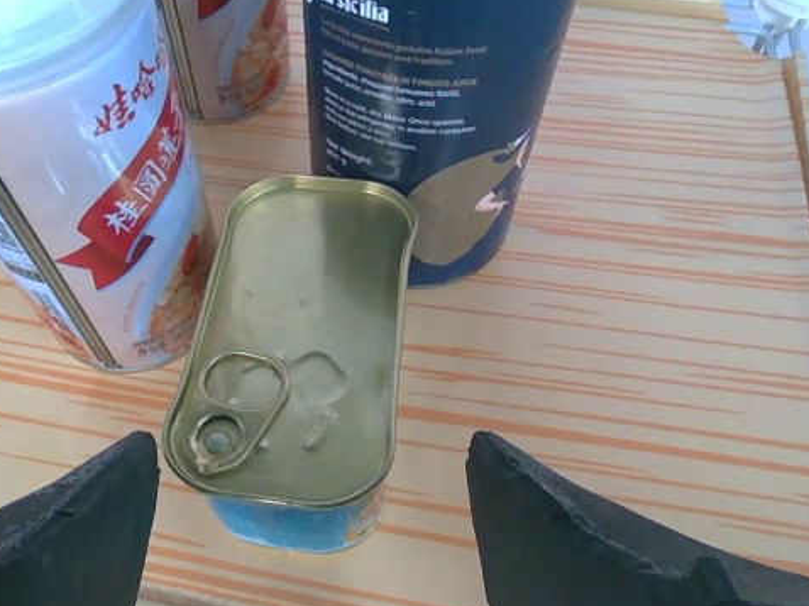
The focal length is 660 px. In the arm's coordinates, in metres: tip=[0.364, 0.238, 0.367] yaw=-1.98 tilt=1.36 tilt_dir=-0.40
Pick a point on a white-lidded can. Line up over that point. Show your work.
White-lidded can: at (43, 151)
Going straight down, the gripper lands at: (310, 449)
Gap right in the picture ≈ -0.054 m
Gap up in the picture ≈ 0.052 m
Picture right, in the arm's axes = (cos(yaw), sin(yaw)) = (cos(-1.98), sin(-1.98)) = (-0.398, -0.917)
Picture up, in the arm's axes = (-sin(yaw), cos(yaw)) = (0.917, -0.398)
Move = gap right * picture right + gap up * picture up = -0.054 * (-0.398, -0.917) + 0.052 * (0.917, -0.398) = (0.069, 0.029) m
Target = tip + move = (0.364, 0.238) + (0.069, 0.029) = (0.433, 0.267) m
Length of the move = sqrt(0.069^2 + 0.029^2) = 0.075 m
Lined up before the move (within 0.02 m)? 0.075 >= 0.02, so no
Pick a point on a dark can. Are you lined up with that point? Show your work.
Dark can: at (440, 100)
Going straight down, the gripper lands at: (310, 449)
Gap right in the picture ≈ 0.035 m
Gap up in the picture ≈ 0.084 m
Picture right, in the arm's axes = (cos(yaw), sin(yaw)) = (cos(-1.98), sin(-1.98)) = (-0.398, -0.917)
Picture up, in the arm's axes = (-sin(yaw), cos(yaw)) = (0.917, -0.398)
Move = gap right * picture right + gap up * picture up = 0.035 * (-0.398, -0.917) + 0.084 * (0.917, -0.398) = (0.063, -0.066) m
Target = tip + move = (0.364, 0.238) + (0.063, -0.066) = (0.427, 0.172) m
Length of the move = sqrt(0.063^2 + (-0.066)^2) = 0.091 m
Lined up (within 0.02 m)? 0.091 >= 0.02, so no
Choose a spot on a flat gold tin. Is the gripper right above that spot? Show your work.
Flat gold tin: at (297, 351)
Going straight down, the gripper lands at: (310, 449)
Gap right in the picture ≈ -0.004 m
Gap up in the picture ≈ 0.028 m
Picture right, in the arm's axes = (cos(yaw), sin(yaw)) = (cos(-1.98), sin(-1.98)) = (-0.398, -0.917)
Picture up, in the arm's axes = (-sin(yaw), cos(yaw)) = (0.917, -0.398)
Move = gap right * picture right + gap up * picture up = -0.004 * (-0.398, -0.917) + 0.028 * (0.917, -0.398) = (0.027, -0.007) m
Target = tip + move = (0.364, 0.238) + (0.027, -0.007) = (0.391, 0.231) m
Length of the move = sqrt(0.027^2 + (-0.007)^2) = 0.028 m
Lined up (within 0.02 m)? 0.028 >= 0.02, so no
